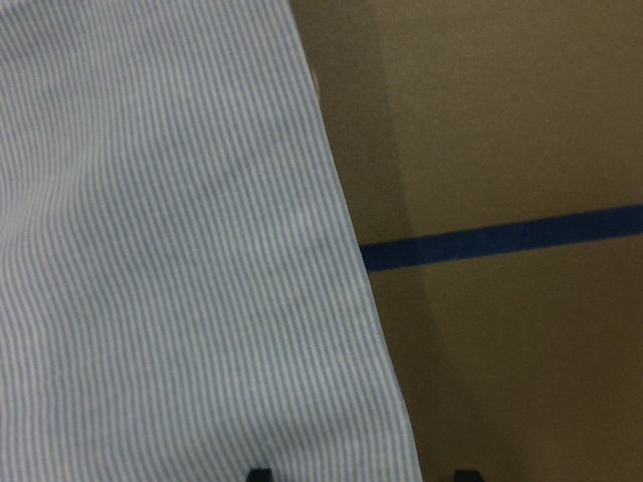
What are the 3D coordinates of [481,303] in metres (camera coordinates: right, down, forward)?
(0.055, 0.022, 0.161)

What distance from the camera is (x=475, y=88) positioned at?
0.163 meters

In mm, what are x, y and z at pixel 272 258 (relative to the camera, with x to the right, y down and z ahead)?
(-17, 7, 162)

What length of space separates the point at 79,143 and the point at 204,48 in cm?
5.7

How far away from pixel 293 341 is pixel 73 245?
0.280 ft

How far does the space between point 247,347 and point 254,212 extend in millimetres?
48

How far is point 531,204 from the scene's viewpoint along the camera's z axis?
160 mm

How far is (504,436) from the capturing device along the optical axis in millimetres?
159

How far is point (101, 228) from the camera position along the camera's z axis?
16.3cm

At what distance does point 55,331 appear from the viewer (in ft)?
0.548

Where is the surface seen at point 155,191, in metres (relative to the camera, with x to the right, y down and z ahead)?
(-0.058, -0.017, 0.161)

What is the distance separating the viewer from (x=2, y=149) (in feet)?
0.568

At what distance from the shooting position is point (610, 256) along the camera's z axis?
0.158 m

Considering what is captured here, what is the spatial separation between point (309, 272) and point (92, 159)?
0.287ft

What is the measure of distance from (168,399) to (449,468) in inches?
3.96

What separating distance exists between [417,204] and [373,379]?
0.204ft

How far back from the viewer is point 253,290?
164 millimetres

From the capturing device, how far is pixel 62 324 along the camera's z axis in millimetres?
167
